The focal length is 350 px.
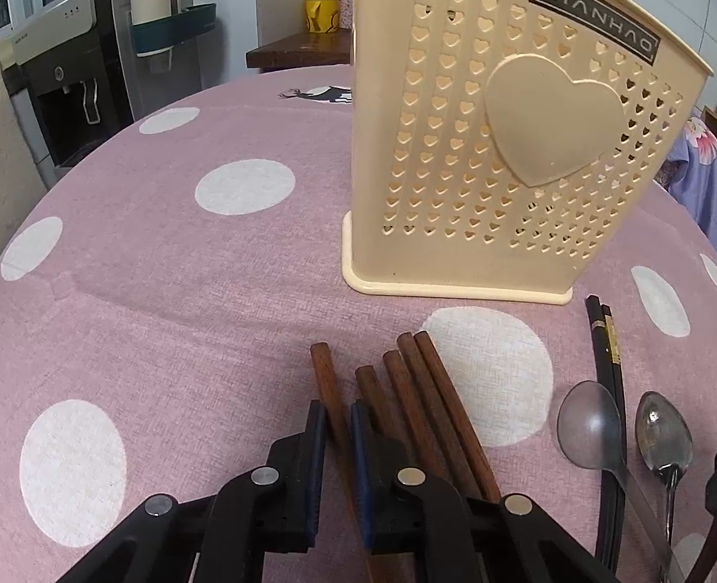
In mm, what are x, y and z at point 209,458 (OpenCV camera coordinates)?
(-55, 61, 109)

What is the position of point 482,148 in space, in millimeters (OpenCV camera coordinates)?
(42, -49, 106)

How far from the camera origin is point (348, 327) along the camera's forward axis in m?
0.151

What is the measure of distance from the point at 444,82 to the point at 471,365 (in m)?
0.112

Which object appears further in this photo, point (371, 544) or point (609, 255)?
point (609, 255)

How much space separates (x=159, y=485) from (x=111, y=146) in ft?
1.100

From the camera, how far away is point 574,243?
0.457ft

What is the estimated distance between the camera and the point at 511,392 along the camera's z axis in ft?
0.445

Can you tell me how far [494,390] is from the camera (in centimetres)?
13.6

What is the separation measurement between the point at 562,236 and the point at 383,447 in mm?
120

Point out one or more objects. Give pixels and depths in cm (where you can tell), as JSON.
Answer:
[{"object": "pink dotted table", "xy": [158, 261], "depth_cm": 16.9}, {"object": "water dispenser", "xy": [68, 92]}, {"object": "cream perforated utensil holder", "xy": [513, 171], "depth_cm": 11.1}]

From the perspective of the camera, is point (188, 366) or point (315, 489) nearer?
point (315, 489)

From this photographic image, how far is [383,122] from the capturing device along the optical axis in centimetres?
9.9

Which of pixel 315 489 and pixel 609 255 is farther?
pixel 609 255

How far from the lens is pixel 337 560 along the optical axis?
9.0 cm

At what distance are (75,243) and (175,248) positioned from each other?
0.297 feet

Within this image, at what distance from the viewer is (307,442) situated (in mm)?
91

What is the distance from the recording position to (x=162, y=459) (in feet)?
0.346
